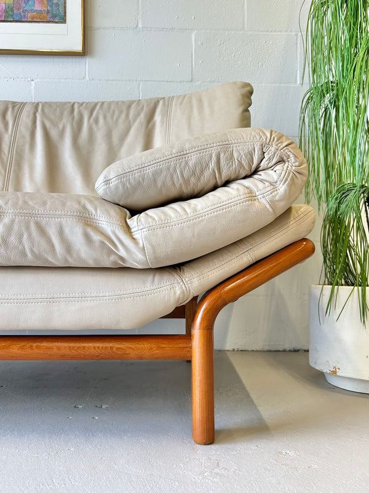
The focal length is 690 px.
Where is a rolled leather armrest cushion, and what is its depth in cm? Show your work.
Location: (191, 167)
Endpoints: (97, 191), (291, 141)
Apparent size = √((291 - 97)² + (191 - 141)²) = 200 px
True size ≈ 38.1 cm
Depth = focal length × true size / apparent size = 690 × 38.1 / 200 = 131.4 cm
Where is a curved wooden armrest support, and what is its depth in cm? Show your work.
Location: (208, 321)
Endpoints: (194, 440), (304, 238)
Apparent size = √((304 - 194)² + (440 - 238)²) = 230 px
True size ≈ 44.2 cm
Depth = focal length × true size / apparent size = 690 × 44.2 / 230 = 132.6 cm
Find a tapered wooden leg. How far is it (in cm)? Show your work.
Location: (204, 368)
Endpoints: (200, 444), (206, 297)
Apparent size = √((206 - 200)² + (444 - 297)²) = 147 px
True size ≈ 27.9 cm
Depth = focal length × true size / apparent size = 690 × 27.9 / 147 = 131.0 cm
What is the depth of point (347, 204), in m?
1.61
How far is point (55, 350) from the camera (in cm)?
133.1
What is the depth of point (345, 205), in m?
1.61
